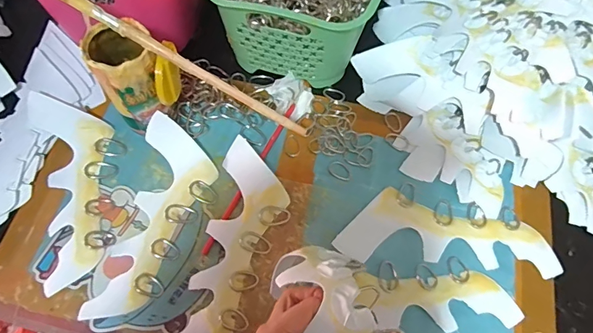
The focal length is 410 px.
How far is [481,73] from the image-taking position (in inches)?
18.19

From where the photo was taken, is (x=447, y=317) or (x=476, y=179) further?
(x=476, y=179)

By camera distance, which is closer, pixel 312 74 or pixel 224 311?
pixel 224 311

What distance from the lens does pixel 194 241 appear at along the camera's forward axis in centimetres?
44.2

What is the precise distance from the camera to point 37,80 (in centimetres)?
52.9

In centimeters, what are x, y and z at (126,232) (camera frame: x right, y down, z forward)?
(-18.2, 7.1, 44.3)

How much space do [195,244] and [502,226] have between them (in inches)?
13.18

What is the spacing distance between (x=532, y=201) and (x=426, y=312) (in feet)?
0.605

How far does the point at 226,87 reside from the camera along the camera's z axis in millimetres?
417

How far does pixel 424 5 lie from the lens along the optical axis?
53.2 centimetres

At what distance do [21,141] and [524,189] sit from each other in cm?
58.4

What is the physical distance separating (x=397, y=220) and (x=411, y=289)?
7.5 centimetres

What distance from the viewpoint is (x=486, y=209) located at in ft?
1.506

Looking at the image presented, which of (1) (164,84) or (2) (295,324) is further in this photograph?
(1) (164,84)

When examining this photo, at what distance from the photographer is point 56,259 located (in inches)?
16.71

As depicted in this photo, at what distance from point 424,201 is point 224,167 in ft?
0.760

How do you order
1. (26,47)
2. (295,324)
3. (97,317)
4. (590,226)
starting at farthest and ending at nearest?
(26,47) → (590,226) → (97,317) → (295,324)

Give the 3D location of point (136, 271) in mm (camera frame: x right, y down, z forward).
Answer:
(-161, 106, 417)

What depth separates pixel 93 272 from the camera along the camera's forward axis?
42.0cm

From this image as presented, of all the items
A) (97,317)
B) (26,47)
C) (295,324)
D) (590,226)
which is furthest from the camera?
(26,47)

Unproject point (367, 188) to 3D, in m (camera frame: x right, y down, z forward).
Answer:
(0.082, 0.026, 0.471)

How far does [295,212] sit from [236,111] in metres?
0.151

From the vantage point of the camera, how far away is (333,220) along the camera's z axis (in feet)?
1.482
